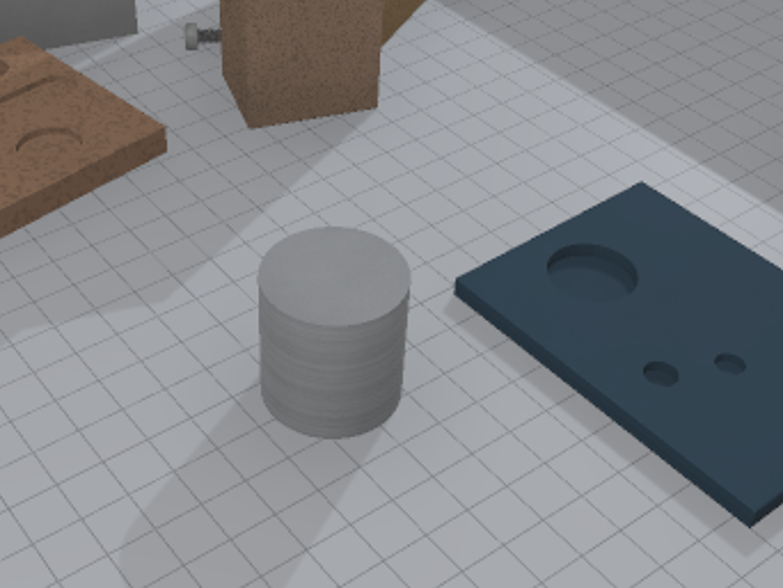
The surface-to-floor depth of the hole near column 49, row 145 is 0.3 cm.
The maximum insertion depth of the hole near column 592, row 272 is 0.6 cm.
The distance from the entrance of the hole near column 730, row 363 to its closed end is 0.4 cm.
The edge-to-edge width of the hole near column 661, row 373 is 1.2 cm.
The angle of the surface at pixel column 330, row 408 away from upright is 0°.
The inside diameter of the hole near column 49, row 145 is 2.6 cm.
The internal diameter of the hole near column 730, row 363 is 1.0 cm.
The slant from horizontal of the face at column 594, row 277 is 0°.
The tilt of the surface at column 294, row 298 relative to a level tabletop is 0°.
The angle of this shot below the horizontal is 41°.
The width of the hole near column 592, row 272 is 3.3 cm.
